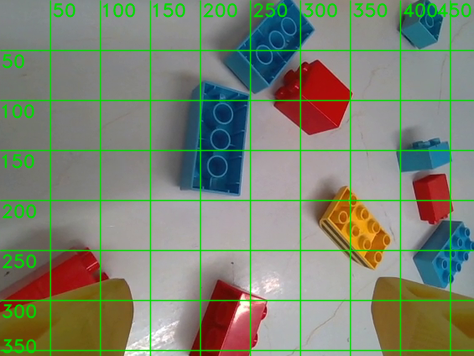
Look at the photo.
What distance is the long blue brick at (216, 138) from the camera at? 20.1 cm or so.
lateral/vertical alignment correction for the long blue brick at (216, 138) That's 2.0 cm left and 0.4 cm up.
